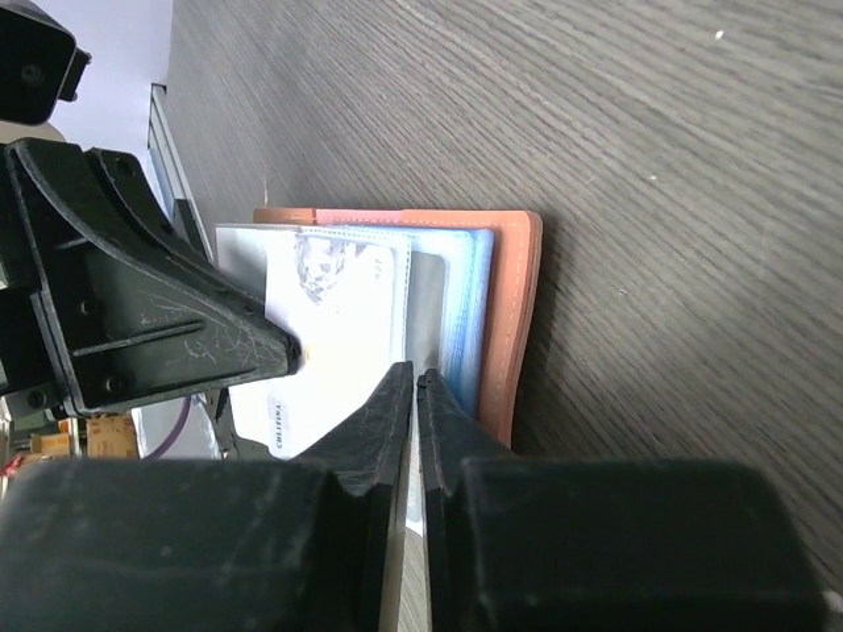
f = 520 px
5.6 centimeters forward along the gripper axis — would that still leave it short of the white credit card @ (336,323)?
a. No b. Yes
Answer: a
How much left-right adjustment before the fingers are lined up with the white credit card @ (336,323)?
a. 2.6 centimeters to the left b. 2.6 centimeters to the right
Answer: a
